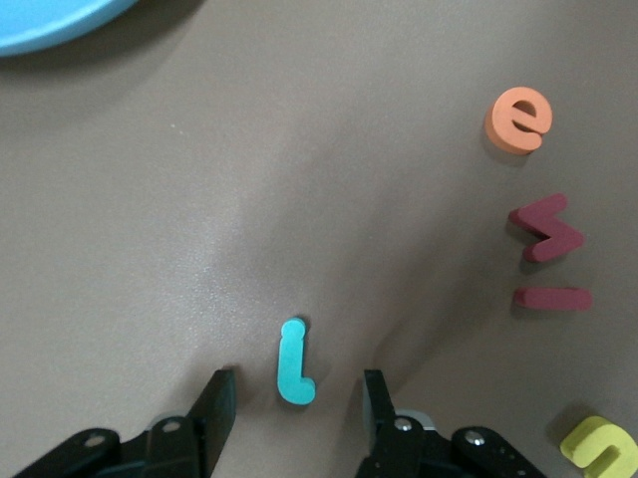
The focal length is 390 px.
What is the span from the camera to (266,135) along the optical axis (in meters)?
0.16

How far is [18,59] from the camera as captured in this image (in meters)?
0.16

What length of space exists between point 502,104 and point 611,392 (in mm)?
130

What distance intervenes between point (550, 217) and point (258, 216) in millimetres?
122

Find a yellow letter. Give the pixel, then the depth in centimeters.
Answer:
(598,446), 15.4 centimeters

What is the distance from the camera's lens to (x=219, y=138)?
16.2 centimetres

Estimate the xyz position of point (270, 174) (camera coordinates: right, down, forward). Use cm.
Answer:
(-2.1, -2.9, 16.2)

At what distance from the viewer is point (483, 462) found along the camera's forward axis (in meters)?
0.10

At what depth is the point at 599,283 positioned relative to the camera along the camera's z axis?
16.4cm

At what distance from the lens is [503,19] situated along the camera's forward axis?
0.17 metres

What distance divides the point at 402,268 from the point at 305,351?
2.07 inches

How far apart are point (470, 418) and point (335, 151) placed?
12.5cm

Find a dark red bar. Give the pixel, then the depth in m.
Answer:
(553,297), 0.157 m

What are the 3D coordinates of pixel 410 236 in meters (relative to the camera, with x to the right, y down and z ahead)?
(0.037, -0.003, 0.162)

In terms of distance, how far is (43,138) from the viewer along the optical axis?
159 millimetres

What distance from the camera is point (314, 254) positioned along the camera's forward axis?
0.16 m
